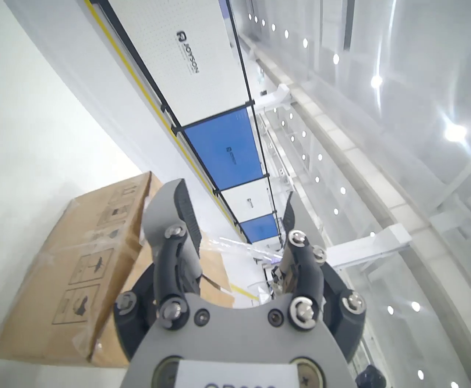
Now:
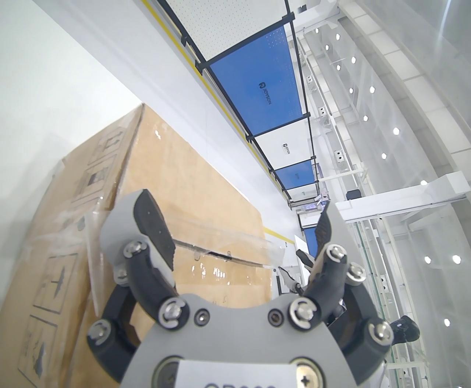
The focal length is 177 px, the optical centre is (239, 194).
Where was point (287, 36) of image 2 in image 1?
[248, 113]
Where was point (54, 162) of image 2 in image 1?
[67, 201]
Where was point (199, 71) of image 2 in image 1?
[174, 133]
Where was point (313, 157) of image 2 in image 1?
[274, 211]
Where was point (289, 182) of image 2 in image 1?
[254, 235]
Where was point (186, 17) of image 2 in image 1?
[168, 92]
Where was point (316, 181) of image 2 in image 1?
[279, 234]
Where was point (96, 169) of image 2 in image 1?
[117, 206]
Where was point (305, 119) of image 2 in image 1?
[265, 179]
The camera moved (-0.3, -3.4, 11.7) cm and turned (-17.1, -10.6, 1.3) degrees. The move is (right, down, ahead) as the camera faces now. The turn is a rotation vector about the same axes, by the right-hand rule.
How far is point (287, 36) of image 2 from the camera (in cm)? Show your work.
Match in image 1: (248, 113)
Lens distortion: too large to triangulate
Depth by eye ≈ 186.2 cm
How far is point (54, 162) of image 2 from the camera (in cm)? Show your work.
Match in image 1: (67, 201)
Lens distortion: too large to triangulate
Depth by eye ≈ 20.8 cm
